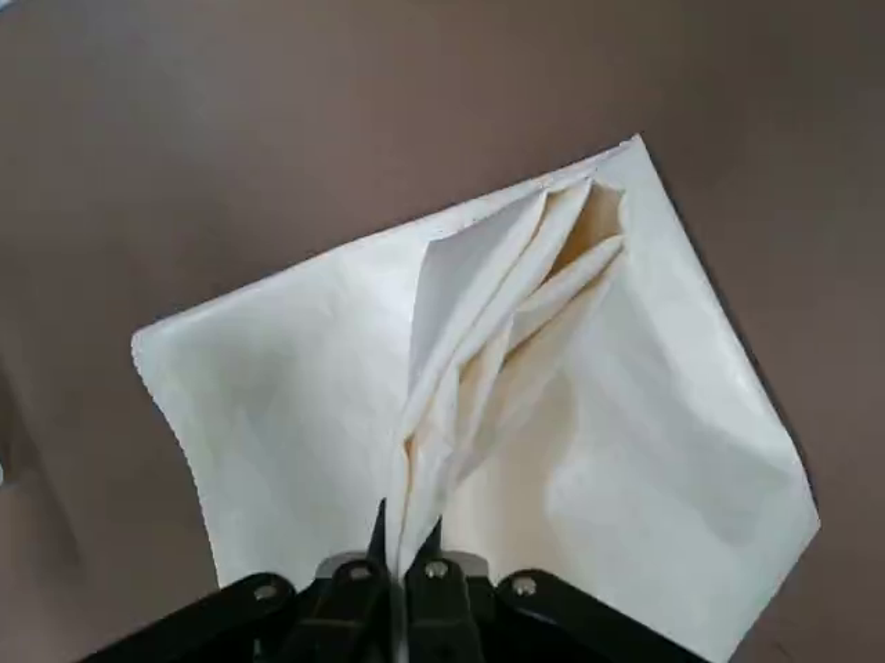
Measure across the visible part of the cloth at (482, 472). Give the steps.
Actual span ≈ 37.6 cm
Endpoints: (218, 574), (751, 369)
Span in the image = √((751 − 218)² + (574 − 369)²) = 571 px
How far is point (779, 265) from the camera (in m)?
0.309
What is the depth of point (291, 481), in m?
0.364
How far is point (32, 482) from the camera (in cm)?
41.2
